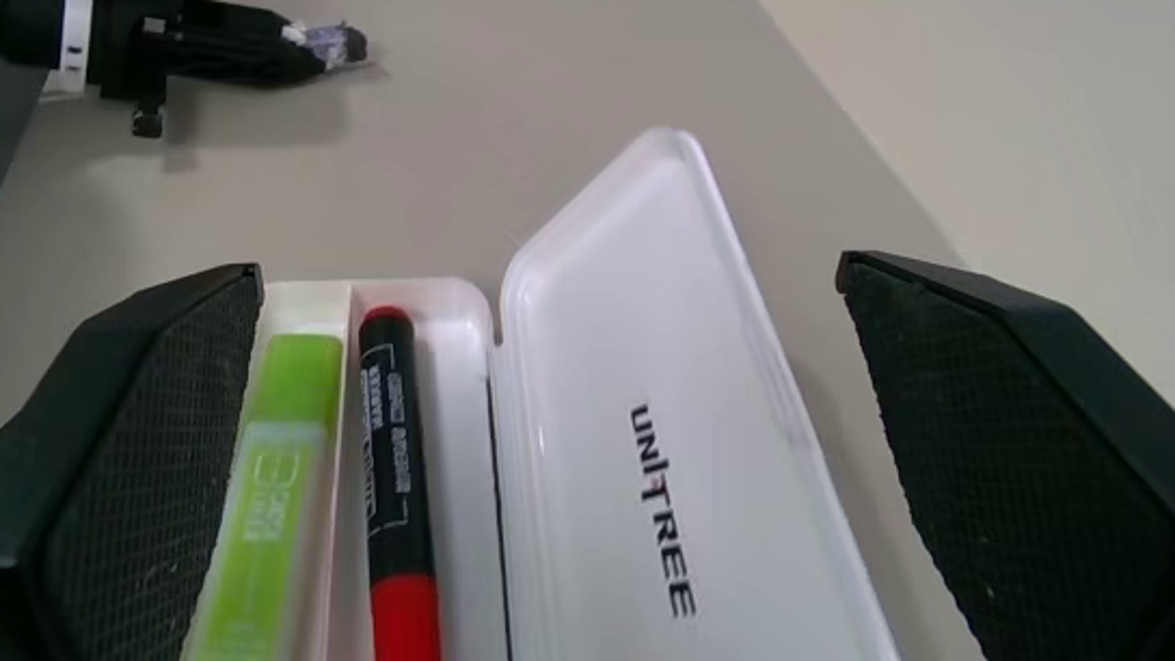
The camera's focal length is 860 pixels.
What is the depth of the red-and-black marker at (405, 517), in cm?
24.4
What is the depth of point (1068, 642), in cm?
6.4
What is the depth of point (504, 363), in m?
0.27
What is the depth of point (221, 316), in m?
0.09
